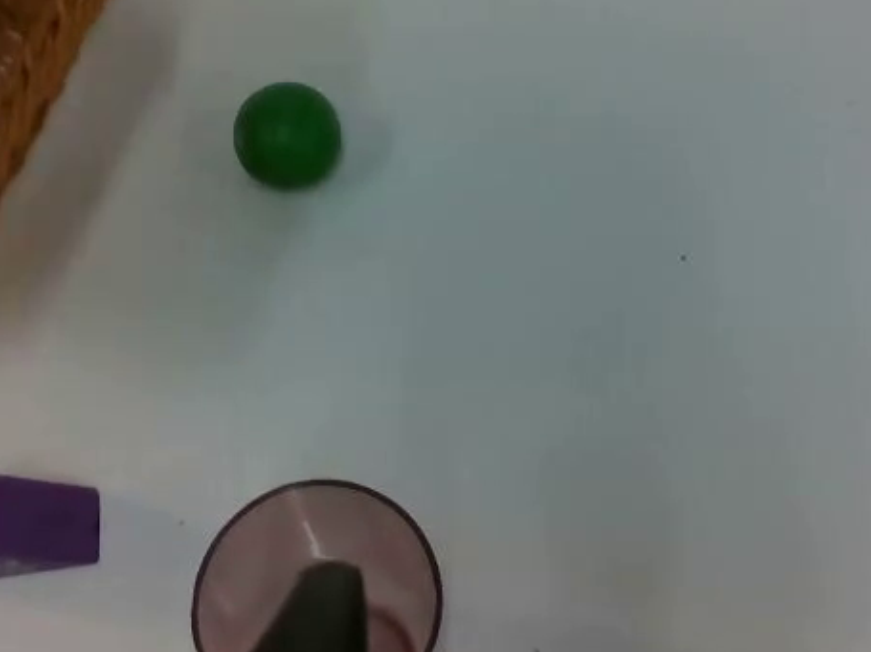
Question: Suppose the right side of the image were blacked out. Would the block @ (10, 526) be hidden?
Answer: no

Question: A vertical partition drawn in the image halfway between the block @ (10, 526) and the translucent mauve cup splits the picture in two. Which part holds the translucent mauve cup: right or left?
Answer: right

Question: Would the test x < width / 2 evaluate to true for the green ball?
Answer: yes

